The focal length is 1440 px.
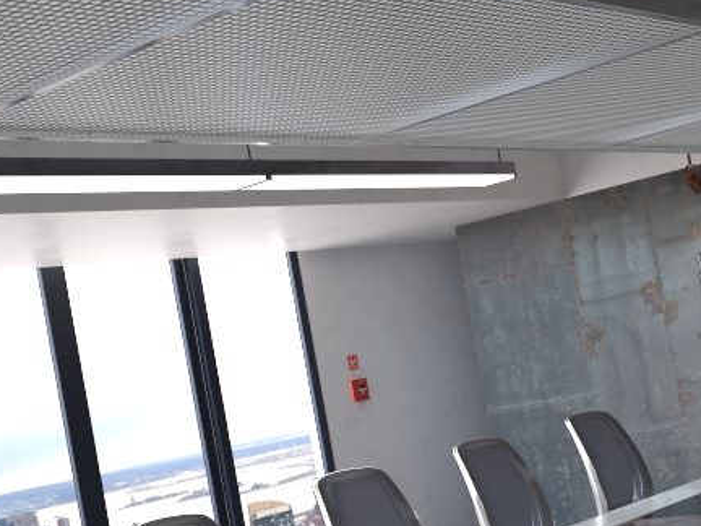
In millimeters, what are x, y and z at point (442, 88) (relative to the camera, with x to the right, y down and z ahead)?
(269, -509, 4281)

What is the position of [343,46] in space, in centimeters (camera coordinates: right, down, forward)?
(-2, -52, 353)

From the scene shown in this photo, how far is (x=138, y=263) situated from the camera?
975 cm

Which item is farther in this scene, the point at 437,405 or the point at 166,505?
the point at 437,405

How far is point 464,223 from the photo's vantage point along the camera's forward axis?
35.6ft

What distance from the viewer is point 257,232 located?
907 cm

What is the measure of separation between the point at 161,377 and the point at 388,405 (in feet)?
7.59

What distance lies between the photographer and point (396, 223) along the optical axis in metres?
9.98

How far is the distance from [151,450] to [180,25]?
6797 mm

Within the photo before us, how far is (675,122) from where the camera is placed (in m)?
5.86

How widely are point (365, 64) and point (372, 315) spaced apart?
25.3 feet

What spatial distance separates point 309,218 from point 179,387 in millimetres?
1771

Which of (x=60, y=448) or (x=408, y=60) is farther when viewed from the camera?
(x=60, y=448)

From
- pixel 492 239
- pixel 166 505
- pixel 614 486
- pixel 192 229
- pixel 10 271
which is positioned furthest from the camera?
pixel 492 239

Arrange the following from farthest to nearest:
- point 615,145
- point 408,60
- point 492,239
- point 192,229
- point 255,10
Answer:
point 492,239
point 192,229
point 615,145
point 408,60
point 255,10

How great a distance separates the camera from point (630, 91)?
4.94 meters

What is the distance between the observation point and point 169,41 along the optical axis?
3.19 m

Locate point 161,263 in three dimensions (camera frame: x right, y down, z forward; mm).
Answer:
(-1300, 9, 9915)

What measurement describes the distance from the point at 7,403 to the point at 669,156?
4667 millimetres

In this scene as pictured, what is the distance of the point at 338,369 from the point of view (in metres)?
11.0

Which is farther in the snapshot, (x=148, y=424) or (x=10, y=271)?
(x=148, y=424)

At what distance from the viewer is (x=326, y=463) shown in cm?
1070

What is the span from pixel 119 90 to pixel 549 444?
7.47 metres
